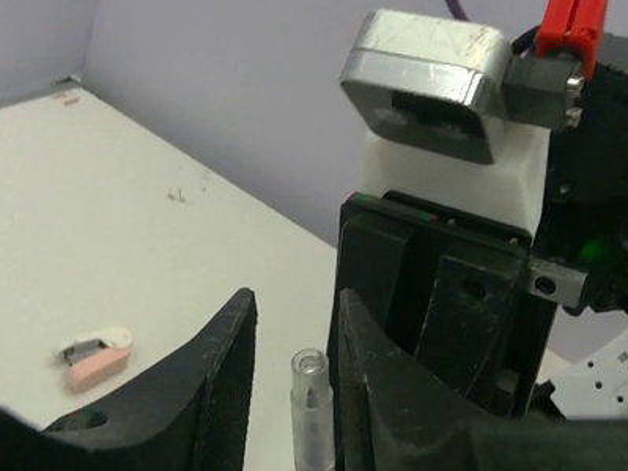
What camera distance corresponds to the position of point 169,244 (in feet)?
2.368

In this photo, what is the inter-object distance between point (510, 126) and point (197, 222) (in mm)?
635

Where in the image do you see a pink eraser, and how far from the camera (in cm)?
(98, 359), 53.3 cm

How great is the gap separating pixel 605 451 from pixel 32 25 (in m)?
0.933

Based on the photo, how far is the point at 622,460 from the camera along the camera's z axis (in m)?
0.033

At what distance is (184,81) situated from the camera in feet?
2.933

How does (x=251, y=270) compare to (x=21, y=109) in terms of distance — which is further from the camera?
(x=21, y=109)

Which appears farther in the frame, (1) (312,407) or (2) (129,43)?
(2) (129,43)

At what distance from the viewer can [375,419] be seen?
0.076 metres

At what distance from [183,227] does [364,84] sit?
0.620 m

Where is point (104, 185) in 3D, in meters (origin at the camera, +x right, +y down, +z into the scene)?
(-0.259, -0.062, 0.762)

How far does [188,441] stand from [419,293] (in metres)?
0.123

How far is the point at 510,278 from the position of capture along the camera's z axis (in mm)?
166

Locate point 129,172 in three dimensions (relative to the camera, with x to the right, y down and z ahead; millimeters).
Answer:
(-240, -82, 802)

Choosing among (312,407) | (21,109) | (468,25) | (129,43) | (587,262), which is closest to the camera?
(468,25)

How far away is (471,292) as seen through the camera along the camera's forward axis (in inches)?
6.76

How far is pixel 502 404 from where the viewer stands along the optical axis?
0.197 m

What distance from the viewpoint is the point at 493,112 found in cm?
15.4
